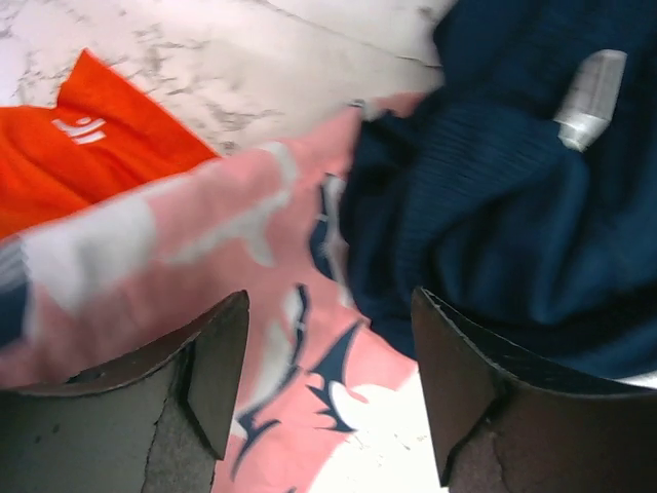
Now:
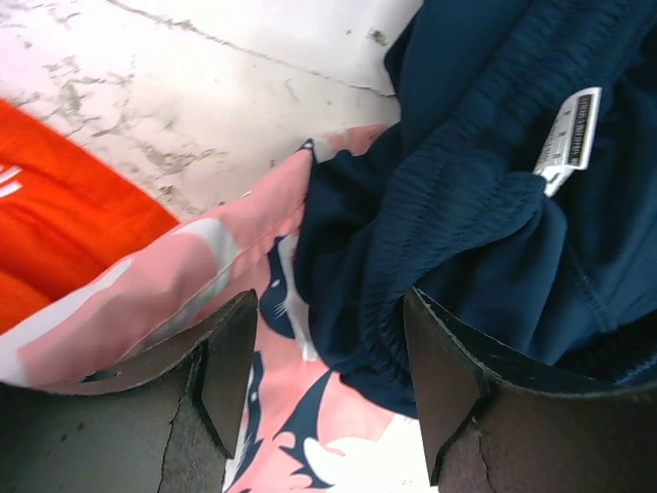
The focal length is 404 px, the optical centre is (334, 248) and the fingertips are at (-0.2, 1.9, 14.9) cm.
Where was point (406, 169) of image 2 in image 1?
[444, 117]
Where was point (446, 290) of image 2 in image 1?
[474, 228]
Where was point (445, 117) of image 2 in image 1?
[481, 83]
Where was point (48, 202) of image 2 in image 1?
[126, 151]
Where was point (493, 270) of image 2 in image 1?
[518, 209]
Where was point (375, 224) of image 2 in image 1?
[414, 166]
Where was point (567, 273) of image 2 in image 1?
[588, 219]
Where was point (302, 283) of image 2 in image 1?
[345, 224]
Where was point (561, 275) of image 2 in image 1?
[582, 221]
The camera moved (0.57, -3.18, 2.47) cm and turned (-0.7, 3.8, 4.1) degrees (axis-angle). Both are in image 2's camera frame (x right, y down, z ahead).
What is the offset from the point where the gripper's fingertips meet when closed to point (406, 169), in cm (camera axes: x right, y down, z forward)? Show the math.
Match in image 1: (444, 117)
Lens distortion: small
Corrected for the turn = (444, 117) rotated by (0.7, -3.8, -4.1) degrees = (406, 107)
Shift in y = 107 - 169 = -62 px
Pixels from centre = 107 - 248 = -141 px
Depth = (focal length * move down - pixels from centre * move ahead) / shift = (404 * (-3.18) - (-141) * 2.47) / (-62) = (-1284.72 - (-348.27)) / (-62) = -936.45 / (-62) = 15.1 cm
Right of the camera = (x - centre x) * depth / focal length = (406 - 334) * 15.1 / 404 = 2.7 cm
Down from the camera = (y - centre y) * depth / focal length = (169 - 248) * 15.1 / 404 = -3.0 cm
Offset = (right, down, depth) - fingertips = (2.7, -3.0, 15.1) - (-0.2, 1.9, 14.9) = (2.9, -4.9, 0.2) cm
Between the fingers? no
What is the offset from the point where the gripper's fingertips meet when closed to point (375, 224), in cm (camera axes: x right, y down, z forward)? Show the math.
Match in image 1: (414, 166)
Lens distortion: small
Corrected for the turn = (414, 166) rotated by (0.7, -3.8, -4.1) degrees = (381, 157)
Shift in y = 157 - 224 = -67 px
Pixels from centre = 157 - 248 = -91 px
Depth = (focal length * move down - pixels from centre * move ahead) / shift = (404 * (-3.18) - (-91) * 2.47) / (-67) = (-1284.72 - (-224.77)) / (-67) = -1059.95 / (-67) = 15.8 cm
Right of the camera = (x - centre x) * depth / focal length = (375 - 334) * 15.8 / 404 = 1.6 cm
Down from the camera = (y - centre y) * depth / focal length = (224 - 248) * 15.8 / 404 = -0.9 cm
Offset = (right, down, depth) - fingertips = (1.6, -0.9, 15.8) - (-0.2, 1.9, 14.9) = (1.8, -2.8, 0.9) cm
Between the fingers? no
